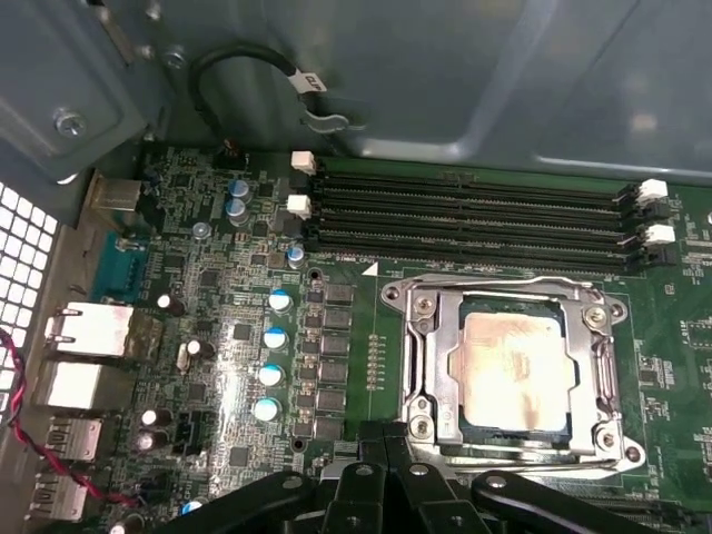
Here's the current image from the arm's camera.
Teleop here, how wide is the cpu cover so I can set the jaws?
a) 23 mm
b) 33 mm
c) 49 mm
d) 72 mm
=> c) 49 mm
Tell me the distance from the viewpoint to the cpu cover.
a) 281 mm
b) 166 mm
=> b) 166 mm
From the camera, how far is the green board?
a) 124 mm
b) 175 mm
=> b) 175 mm
